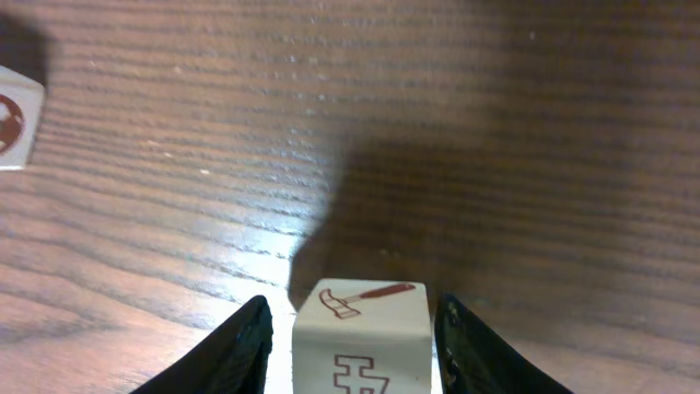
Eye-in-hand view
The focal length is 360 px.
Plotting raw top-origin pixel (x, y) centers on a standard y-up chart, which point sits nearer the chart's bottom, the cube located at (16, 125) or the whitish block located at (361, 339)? The cube.
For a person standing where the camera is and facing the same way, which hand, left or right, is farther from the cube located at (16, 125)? Right.
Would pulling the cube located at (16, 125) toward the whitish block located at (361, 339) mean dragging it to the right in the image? Yes.
